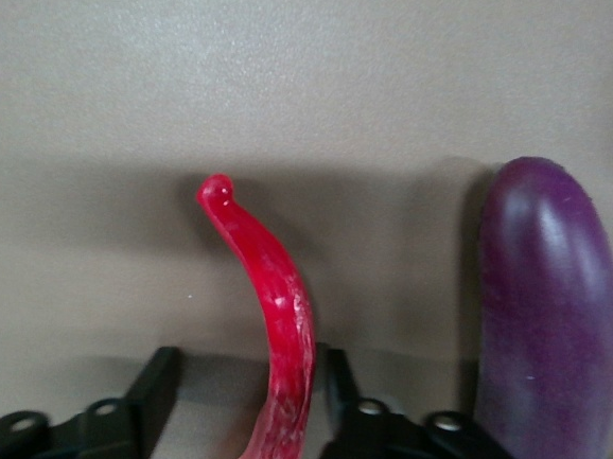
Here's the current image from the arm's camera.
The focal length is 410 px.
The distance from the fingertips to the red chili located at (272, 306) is 5 centimeters.
